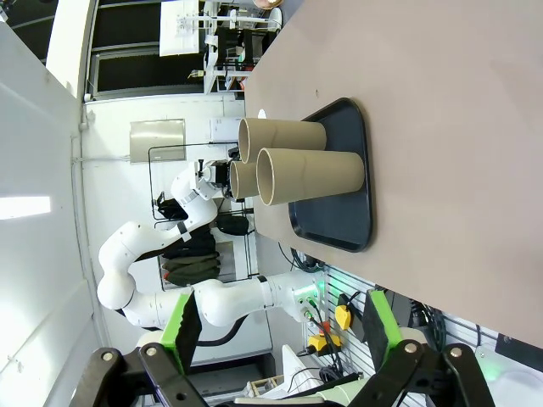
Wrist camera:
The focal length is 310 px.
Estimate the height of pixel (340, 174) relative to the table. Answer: It's 4.8 centimeters up.
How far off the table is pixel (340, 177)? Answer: It's 4.8 centimeters up.
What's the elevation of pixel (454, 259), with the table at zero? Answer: It's 0.0 centimeters up.
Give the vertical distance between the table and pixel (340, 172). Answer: Its height is 4.8 centimeters.
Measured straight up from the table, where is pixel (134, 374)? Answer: Its height is 31.9 centimeters.
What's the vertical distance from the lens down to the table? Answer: The camera is at 29.6 centimeters.
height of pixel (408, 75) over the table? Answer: It's 0.0 centimeters up.
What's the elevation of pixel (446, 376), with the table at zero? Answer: It's 21.8 centimeters up.
